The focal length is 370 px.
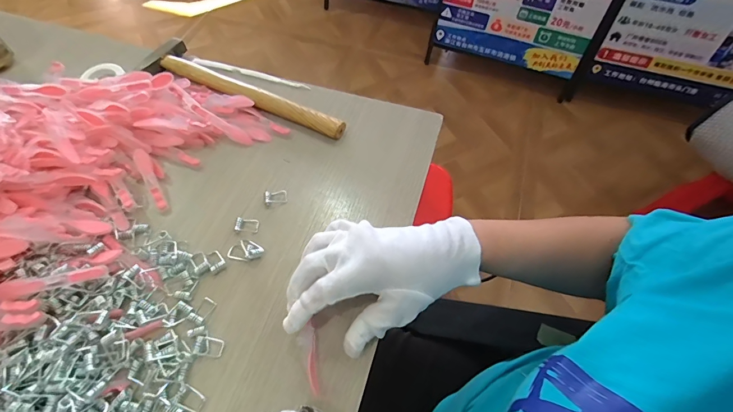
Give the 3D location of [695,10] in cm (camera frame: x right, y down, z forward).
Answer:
(115.7, -68.9, 129.5)

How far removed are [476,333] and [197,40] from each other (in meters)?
1.678

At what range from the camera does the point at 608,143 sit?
1420 millimetres

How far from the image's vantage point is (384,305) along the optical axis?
28.0 centimetres

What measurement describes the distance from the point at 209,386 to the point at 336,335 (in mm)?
103

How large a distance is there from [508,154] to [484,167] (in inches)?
4.91

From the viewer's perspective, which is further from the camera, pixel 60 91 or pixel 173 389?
pixel 60 91

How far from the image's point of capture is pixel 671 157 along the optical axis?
1424mm

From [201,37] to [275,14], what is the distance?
343 mm

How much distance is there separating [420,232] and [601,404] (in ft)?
0.523

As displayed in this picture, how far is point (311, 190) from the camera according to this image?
1.232 ft

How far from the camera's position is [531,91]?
1.467 metres

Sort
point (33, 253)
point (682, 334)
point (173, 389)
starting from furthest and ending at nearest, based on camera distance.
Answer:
point (33, 253) > point (173, 389) > point (682, 334)

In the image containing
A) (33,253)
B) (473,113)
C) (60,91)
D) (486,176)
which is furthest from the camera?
(473,113)

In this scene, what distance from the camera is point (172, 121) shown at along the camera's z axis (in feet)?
1.278

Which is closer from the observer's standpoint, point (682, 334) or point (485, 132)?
point (682, 334)

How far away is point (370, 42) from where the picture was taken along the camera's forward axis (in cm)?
157.1

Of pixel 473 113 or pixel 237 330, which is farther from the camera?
pixel 473 113

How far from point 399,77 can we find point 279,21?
633 mm

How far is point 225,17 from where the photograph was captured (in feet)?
5.463

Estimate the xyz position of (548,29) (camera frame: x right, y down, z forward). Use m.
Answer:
(0.676, -0.655, 1.365)

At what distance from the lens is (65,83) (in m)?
0.426

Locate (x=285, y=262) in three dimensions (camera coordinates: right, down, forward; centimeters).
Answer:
(-7.3, 5.1, 33.5)
